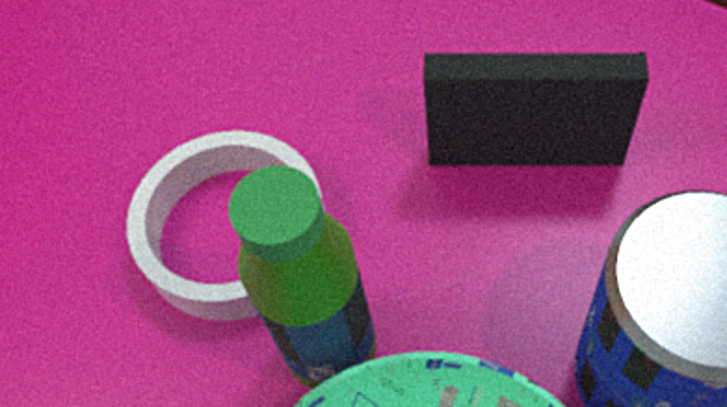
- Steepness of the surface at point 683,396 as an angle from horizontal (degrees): 90
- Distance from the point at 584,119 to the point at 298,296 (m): 0.176
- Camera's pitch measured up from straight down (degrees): 30
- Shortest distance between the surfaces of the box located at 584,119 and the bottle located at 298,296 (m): 0.086
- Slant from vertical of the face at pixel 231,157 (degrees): 0
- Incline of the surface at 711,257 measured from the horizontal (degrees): 0
